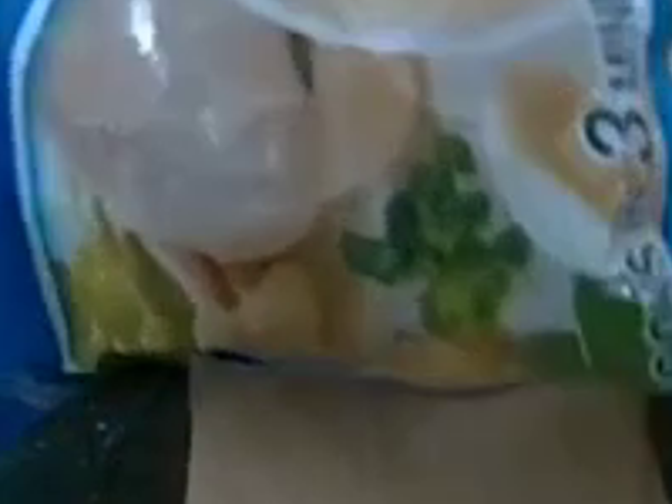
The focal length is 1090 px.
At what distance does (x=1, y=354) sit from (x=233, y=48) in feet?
0.099

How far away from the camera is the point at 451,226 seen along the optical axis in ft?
0.256

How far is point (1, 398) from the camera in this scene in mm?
89

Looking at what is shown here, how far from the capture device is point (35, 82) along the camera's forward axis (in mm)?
80

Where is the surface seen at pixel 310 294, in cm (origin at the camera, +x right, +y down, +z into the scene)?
(-0.2, 0.3, 8.0)

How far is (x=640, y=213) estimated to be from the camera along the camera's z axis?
7.8cm

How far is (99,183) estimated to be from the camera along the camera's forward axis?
3.18 inches

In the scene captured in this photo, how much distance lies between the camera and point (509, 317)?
3.10 inches

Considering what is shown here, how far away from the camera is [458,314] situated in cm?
7.9

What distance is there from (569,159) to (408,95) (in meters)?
0.012

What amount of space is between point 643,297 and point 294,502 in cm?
5.1

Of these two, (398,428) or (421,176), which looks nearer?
(421,176)

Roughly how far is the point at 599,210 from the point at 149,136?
33mm

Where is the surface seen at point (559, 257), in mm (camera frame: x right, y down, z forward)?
(16, 0, 78)

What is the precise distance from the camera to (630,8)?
0.079 metres

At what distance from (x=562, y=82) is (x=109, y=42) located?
0.109 feet

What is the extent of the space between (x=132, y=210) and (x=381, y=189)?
1.8 centimetres

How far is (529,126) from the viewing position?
77mm

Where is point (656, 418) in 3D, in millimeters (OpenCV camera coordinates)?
(32, 16, 108)

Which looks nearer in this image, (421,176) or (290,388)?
(421,176)
